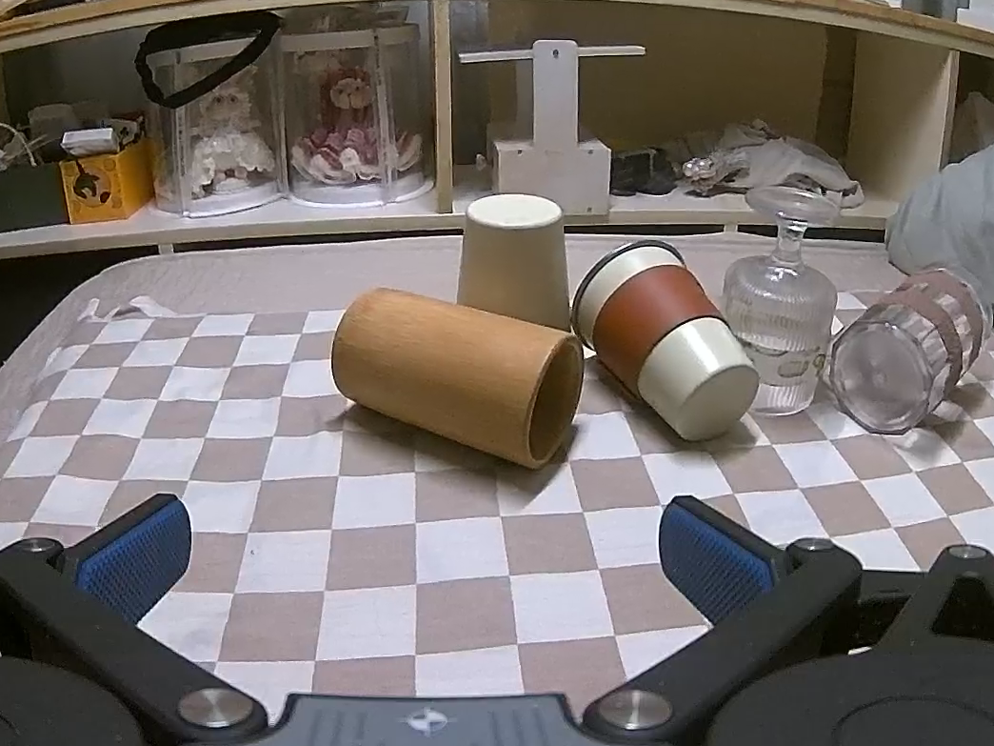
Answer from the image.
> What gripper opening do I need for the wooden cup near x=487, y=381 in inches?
2.6 inches or so.
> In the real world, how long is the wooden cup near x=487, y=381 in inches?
It's about 5.4 inches long.
